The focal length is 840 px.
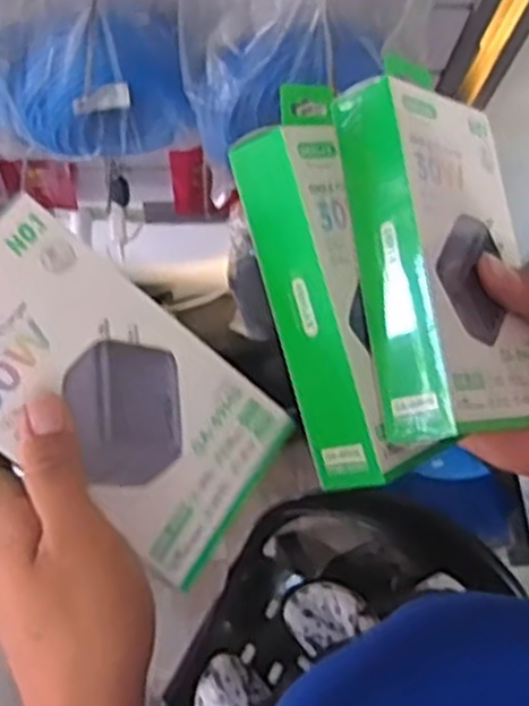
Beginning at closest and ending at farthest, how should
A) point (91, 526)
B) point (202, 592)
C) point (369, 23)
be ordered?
point (91, 526)
point (369, 23)
point (202, 592)

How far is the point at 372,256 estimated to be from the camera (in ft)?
1.27

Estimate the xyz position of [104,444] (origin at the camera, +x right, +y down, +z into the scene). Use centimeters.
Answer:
(-7.0, 3.8, 37.4)

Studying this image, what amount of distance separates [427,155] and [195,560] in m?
0.21

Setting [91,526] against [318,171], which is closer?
[91,526]

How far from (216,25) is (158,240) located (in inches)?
19.12

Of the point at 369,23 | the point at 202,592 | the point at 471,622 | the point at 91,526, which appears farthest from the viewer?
the point at 202,592

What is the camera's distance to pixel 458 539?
108.2cm

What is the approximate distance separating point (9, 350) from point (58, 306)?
28mm

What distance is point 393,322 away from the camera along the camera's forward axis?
382 millimetres

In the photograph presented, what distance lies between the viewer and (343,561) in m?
1.40

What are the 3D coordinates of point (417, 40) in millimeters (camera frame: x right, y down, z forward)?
(139, -282, 724)

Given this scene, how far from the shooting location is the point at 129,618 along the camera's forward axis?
34.5 cm

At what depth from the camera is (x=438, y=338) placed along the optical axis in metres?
0.37

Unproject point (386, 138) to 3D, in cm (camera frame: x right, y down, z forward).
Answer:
(5.7, -9.9, 37.7)

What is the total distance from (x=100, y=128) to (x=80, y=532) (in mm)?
487

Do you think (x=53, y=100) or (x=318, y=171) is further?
(x=53, y=100)

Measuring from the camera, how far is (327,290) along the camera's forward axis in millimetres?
378

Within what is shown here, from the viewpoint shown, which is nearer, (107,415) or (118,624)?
(118,624)

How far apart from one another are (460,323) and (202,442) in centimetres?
12.8

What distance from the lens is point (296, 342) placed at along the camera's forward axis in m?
0.39

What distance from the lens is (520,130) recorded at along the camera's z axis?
1.19 metres

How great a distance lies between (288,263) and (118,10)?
377 mm
